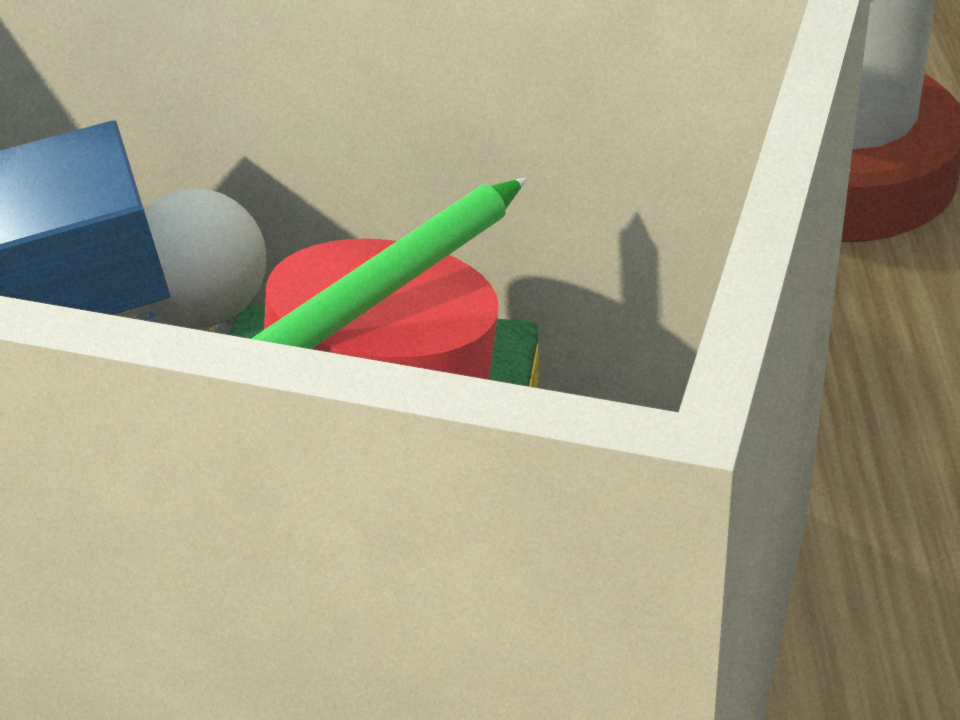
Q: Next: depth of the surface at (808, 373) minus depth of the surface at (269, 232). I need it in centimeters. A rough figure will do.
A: -10
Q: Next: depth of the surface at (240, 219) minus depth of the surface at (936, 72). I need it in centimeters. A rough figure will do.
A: -27
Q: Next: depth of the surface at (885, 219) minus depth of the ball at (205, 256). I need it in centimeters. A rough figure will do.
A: 18
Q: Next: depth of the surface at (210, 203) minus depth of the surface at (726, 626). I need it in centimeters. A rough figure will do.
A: 18
